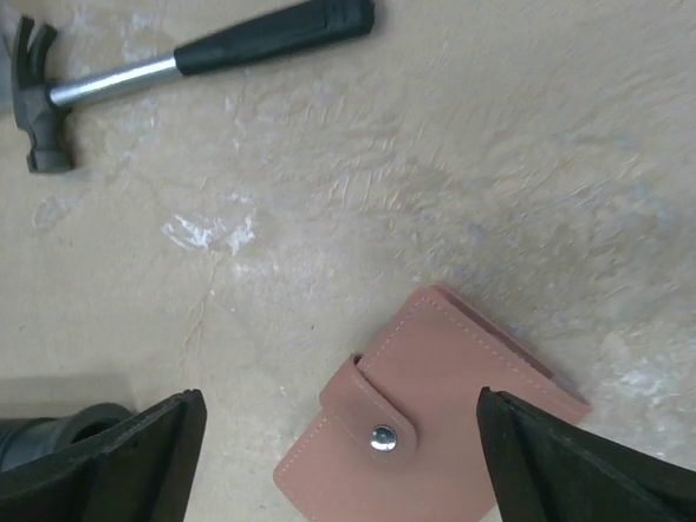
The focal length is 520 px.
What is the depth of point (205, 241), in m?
0.229
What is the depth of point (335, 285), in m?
0.215
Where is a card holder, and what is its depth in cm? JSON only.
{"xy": [382, 472], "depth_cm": 19.5}
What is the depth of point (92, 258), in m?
0.246
